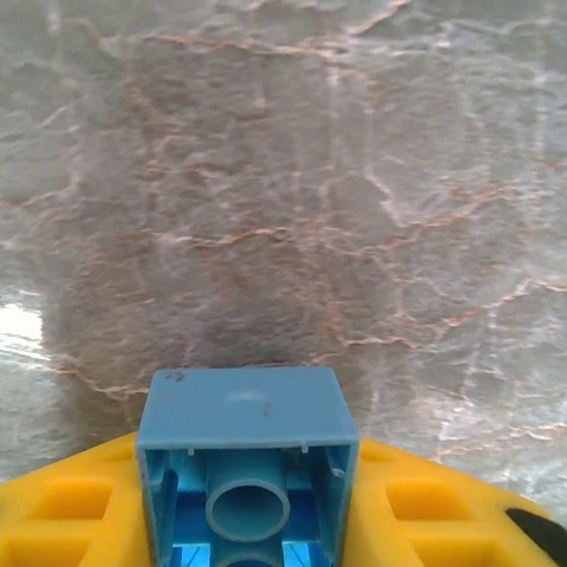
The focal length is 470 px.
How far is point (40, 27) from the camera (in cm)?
6.6
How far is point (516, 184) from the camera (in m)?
0.084
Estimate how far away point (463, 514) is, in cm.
6.2
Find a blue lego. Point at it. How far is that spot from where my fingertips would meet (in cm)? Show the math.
Where the fingertips would meet: at (245, 456), depth ≈ 9.4 cm
Blue lego: at (247, 451), depth ≈ 7.1 cm
Forward = object depth - fingertip depth = 7.1 - 9.4 = -2.3 cm
Right of the fingertips ≈ 0.0 cm
Down from the fingertips ≈ -0.9 cm
Total distance = sqrt(forward^2 + right^2 + down^2) = sqrt((-2.3)^2 + 0.0^2 + (-0.9)^2) = 2.5 cm
